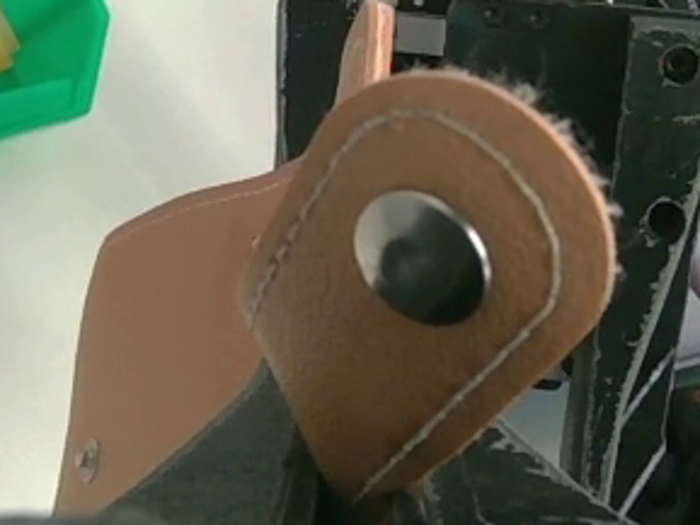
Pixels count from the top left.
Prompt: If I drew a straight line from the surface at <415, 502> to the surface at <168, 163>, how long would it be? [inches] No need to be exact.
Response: ~24in

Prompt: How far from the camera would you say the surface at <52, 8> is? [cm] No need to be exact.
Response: ~58cm

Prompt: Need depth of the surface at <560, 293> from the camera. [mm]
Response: ~76mm

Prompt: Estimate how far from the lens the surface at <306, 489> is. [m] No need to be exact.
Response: ~0.08m

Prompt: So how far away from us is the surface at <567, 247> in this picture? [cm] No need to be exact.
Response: ~7cm

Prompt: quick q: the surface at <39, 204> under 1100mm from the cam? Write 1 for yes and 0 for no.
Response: 1

